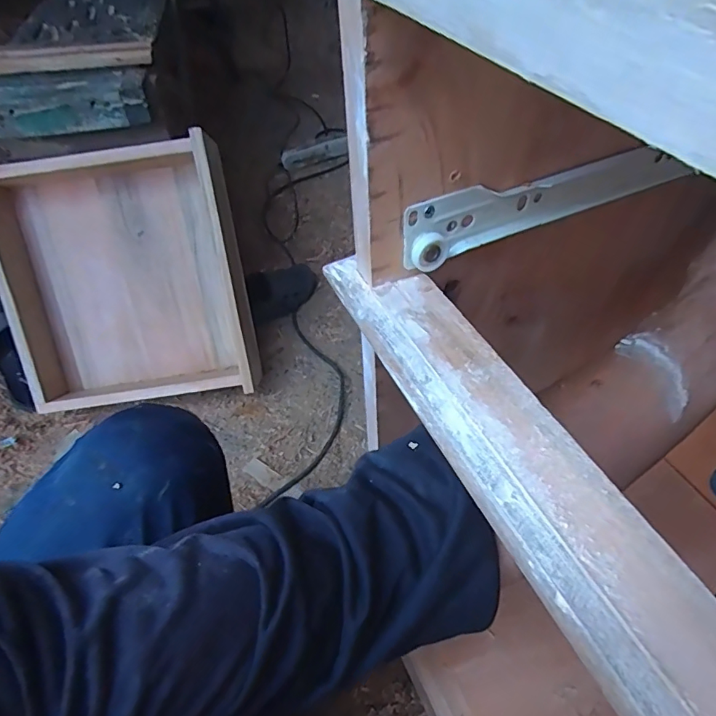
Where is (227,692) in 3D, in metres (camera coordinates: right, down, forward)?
(-0.049, 0.127, 0.175)

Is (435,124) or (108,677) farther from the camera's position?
(435,124)

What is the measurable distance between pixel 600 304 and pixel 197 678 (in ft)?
1.074

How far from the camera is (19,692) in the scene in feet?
0.441

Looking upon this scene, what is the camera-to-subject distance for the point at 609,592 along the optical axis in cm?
14.4

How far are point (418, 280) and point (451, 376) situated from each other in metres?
0.063

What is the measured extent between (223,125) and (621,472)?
1710mm

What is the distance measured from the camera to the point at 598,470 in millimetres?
171

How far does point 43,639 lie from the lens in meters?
0.145

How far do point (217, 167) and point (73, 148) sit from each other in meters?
0.234

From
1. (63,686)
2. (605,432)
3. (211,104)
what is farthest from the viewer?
(211,104)

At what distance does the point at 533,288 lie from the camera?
0.303m

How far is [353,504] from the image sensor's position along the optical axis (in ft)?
0.737

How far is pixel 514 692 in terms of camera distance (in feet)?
1.472

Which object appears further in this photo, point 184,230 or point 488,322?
point 184,230

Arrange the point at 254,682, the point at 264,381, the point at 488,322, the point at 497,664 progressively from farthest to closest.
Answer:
the point at 264,381, the point at 497,664, the point at 488,322, the point at 254,682

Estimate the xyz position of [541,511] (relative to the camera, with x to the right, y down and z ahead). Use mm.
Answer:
(62, 52, 161)

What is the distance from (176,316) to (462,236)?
0.756 meters

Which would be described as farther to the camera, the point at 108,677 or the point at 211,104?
the point at 211,104

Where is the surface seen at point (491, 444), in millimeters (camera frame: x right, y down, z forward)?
(50, 33, 180)

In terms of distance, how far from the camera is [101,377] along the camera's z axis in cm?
90.0

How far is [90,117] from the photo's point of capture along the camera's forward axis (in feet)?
2.306

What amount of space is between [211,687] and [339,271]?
0.621ft
